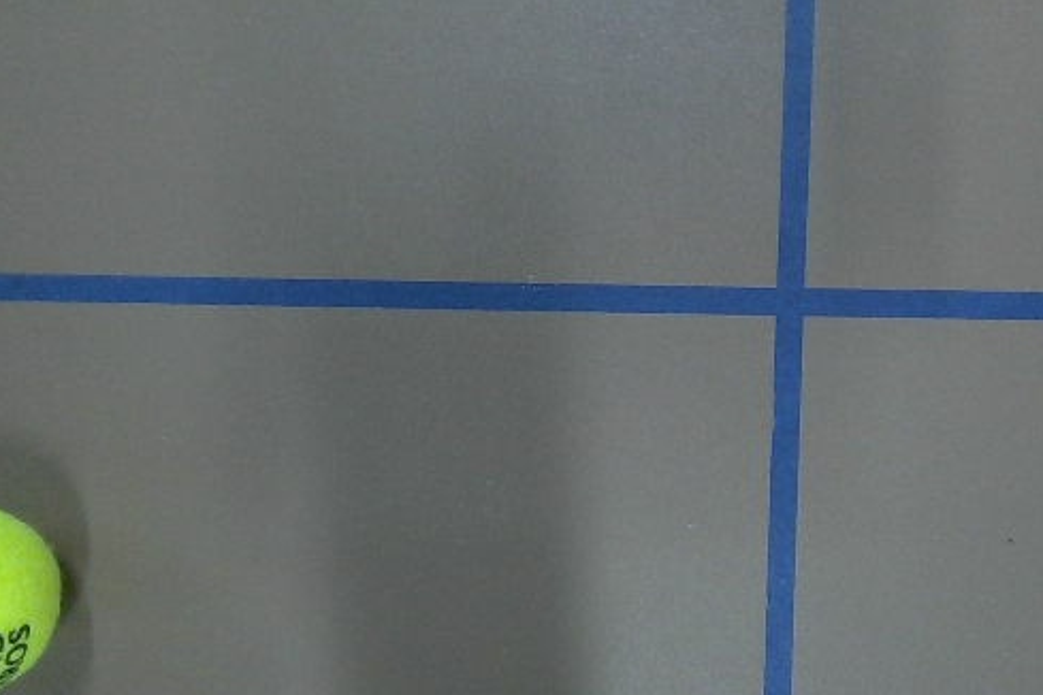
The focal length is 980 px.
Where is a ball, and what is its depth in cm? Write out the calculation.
Position in the image: (7, 566)
Edges: (9, 514), (9, 683)
Size in pixels = 683 − 514 = 169 px
Real size ≈ 5.6 cm
Distance = focal length × real size ÷ size in pixels = 980 × 5.6 ÷ 169 = 32.5 cm
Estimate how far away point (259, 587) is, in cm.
36.5
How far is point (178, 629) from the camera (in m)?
0.37
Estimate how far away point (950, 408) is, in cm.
35.4
